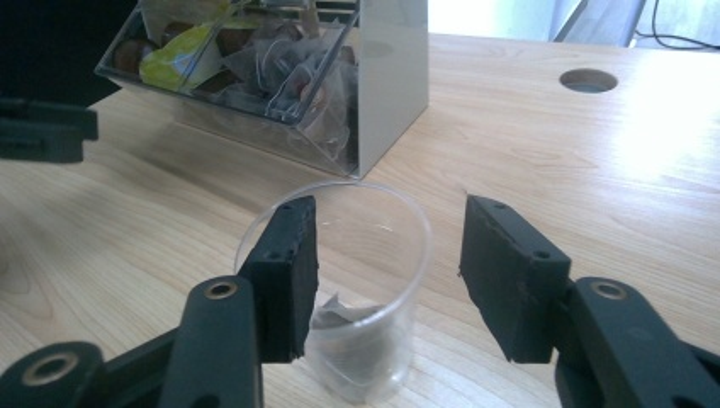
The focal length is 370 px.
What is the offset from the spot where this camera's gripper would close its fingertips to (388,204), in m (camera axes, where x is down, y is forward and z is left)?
(-0.006, 0.164, -0.013)

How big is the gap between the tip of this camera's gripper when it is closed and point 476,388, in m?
0.12

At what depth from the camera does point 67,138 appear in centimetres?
23.4

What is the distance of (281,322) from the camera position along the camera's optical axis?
0.07 m

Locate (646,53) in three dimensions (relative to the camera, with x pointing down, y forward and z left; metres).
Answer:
(-0.157, 0.384, -0.300)

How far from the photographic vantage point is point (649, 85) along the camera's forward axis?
34.0 cm

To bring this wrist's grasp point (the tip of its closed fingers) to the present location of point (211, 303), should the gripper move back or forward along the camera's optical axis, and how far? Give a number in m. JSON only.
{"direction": "back", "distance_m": 0.048}

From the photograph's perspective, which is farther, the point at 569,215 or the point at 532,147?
the point at 532,147

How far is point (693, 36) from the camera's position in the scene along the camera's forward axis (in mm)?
1678

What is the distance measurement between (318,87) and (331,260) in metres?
0.11

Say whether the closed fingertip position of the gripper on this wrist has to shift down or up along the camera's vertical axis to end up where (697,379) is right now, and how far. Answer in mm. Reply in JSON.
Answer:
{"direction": "down", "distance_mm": 17}

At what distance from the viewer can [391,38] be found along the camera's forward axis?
0.27 meters

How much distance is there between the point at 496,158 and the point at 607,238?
0.10 metres

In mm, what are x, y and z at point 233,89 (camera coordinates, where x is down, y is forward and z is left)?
(-97, 314, 107)

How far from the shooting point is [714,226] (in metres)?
0.22

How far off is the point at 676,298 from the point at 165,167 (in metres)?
0.40

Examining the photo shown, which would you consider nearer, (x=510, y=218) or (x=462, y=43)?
(x=510, y=218)

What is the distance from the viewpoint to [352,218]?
272 mm

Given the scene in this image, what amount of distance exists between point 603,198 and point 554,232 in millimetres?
50

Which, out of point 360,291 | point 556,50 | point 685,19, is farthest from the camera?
point 685,19

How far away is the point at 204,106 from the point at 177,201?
89 mm

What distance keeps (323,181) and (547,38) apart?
1.77 meters

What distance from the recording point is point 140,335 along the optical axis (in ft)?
0.73

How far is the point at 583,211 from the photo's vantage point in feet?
0.81

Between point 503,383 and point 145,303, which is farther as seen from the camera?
point 145,303

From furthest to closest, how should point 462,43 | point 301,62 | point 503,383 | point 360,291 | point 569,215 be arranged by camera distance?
point 462,43
point 301,62
point 569,215
point 360,291
point 503,383

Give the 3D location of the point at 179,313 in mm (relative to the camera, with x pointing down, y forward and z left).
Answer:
(70, 232, 114)
